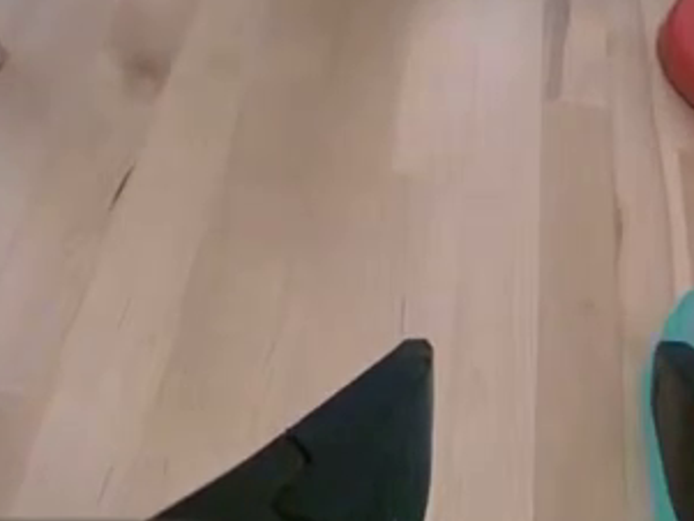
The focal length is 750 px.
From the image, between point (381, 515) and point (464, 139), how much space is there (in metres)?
0.41

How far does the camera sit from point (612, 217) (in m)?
0.45

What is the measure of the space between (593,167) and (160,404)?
29.2cm

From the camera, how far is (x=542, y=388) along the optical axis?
387 millimetres

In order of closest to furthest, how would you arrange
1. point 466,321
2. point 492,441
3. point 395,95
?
point 492,441 < point 466,321 < point 395,95

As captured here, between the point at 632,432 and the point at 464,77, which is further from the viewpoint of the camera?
the point at 464,77

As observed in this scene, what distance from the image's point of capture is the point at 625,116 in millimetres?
488

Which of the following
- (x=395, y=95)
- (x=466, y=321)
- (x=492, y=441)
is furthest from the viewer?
(x=395, y=95)

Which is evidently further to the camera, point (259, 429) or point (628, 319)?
point (628, 319)

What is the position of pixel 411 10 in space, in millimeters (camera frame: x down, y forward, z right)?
(-176, 529, 47)

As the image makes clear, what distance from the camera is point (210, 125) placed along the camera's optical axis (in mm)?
468

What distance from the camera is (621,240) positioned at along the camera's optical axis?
0.44 meters

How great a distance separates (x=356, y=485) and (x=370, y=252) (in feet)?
1.16

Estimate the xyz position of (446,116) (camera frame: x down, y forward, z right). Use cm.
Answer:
(-9.3, 48.0, 6.5)

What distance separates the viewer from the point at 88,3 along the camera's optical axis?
1.687 feet

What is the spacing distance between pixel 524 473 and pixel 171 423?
173 millimetres

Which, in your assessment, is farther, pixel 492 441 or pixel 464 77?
pixel 464 77

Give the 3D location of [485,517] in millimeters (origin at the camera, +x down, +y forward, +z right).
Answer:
(123, 352, 67)

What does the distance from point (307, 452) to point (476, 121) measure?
1.407 ft

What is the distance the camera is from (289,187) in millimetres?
447

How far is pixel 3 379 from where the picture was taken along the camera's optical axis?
1.258 feet

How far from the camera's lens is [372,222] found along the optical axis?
436mm

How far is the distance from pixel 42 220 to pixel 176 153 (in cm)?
8.0
